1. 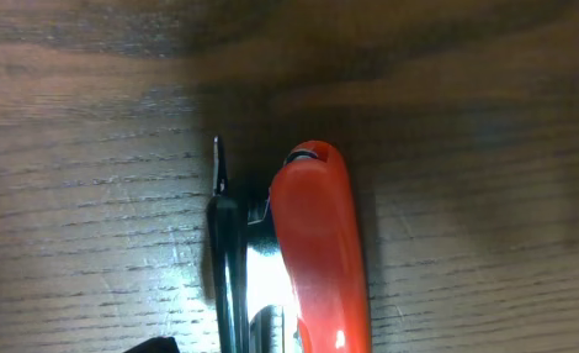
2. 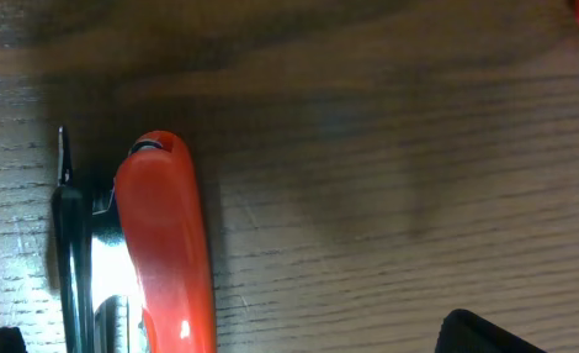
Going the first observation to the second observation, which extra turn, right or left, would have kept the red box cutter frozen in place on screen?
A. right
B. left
B. left
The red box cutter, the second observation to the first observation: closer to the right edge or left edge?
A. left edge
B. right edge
B. right edge
